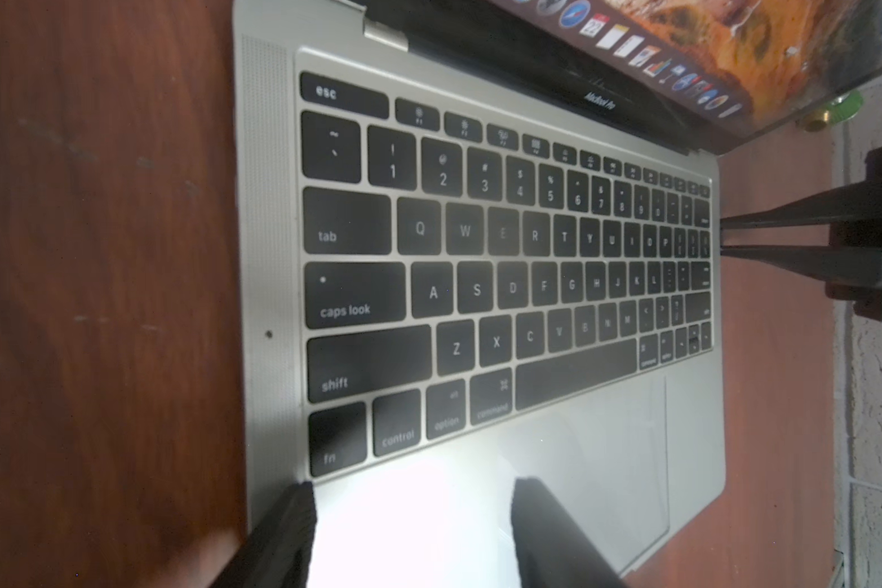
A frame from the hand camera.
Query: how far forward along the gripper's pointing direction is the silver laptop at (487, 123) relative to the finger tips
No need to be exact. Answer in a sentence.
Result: The approach depth from the fingertips to the silver laptop at (487, 123) is about 4 inches.
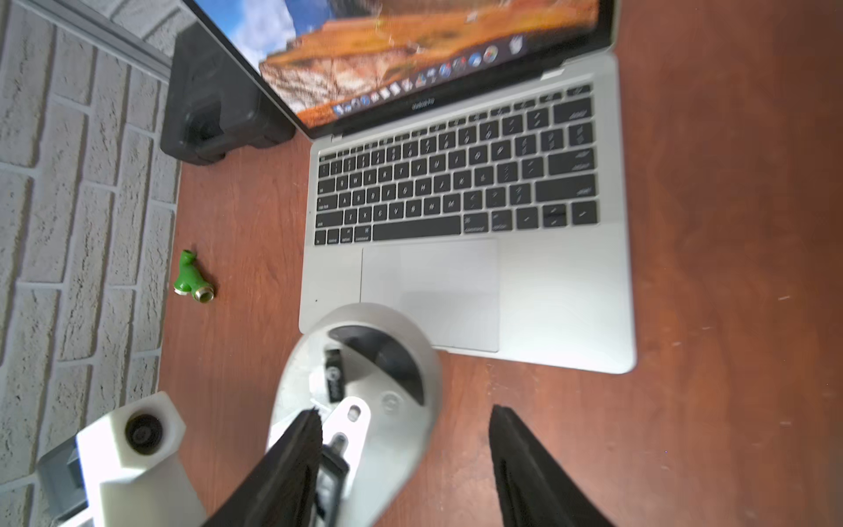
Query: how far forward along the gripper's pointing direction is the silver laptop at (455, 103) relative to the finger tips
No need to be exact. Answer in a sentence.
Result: The approach depth from the fingertips to the silver laptop at (455, 103) is about 10 inches.
